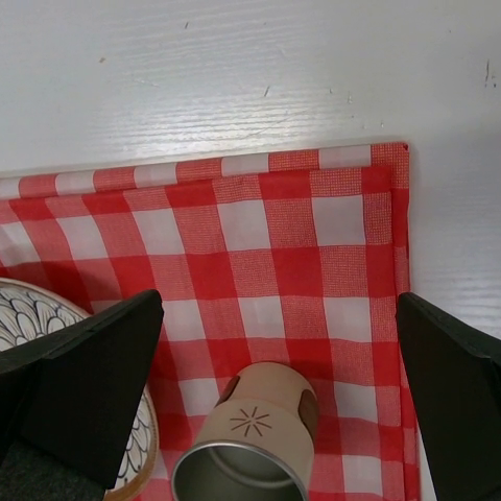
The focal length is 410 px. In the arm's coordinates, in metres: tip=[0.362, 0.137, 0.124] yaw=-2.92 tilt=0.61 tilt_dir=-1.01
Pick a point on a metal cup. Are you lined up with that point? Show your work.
Metal cup: at (270, 407)
Spot straight below the gripper: (321, 233)
Error right in the picture ≈ -0.022 m
Error up in the picture ≈ -0.096 m
Picture right, in the arm's axes = (cos(yaw), sin(yaw)) = (cos(-2.92), sin(-2.92)) = (-0.976, -0.220)
Picture up, in the arm's axes = (-sin(yaw), cos(yaw)) = (0.220, -0.976)
Move = error right × picture right + error up × picture up = -0.022 × (-0.976, -0.220) + (-0.096) × (0.220, -0.976) = (0.000, 0.099) m
New position = tip + move = (0.362, 0.137) + (0.000, 0.099) = (0.362, 0.236) m
Length of the move = √(0.000² + 0.099²) = 0.099 m
Lined up (within 0.02 m)? 0.099 ≥ 0.02, so no
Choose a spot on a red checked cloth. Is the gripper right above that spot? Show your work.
Red checked cloth: at (273, 255)
Spot straight below the gripper: (321, 233)
Error right in the picture ≈ -0.029 m
Error up in the picture ≈ -0.016 m
Picture right, in the arm's axes = (cos(yaw), sin(yaw)) = (cos(-2.92), sin(-2.92)) = (-0.976, -0.220)
Picture up, in the arm's axes = (-sin(yaw), cos(yaw)) = (0.220, -0.976)
Move = error right × picture right + error up × picture up = -0.029 × (-0.976, -0.220) + (-0.016) × (0.220, -0.976) = (0.025, 0.022) m
New position = tip + move = (0.362, 0.137) + (0.025, 0.022) = (0.387, 0.159) m
Length of the move = √(0.025² + 0.022²) = 0.033 m
Lined up (within 0.02 m)? 0.033 ≥ 0.02, so no
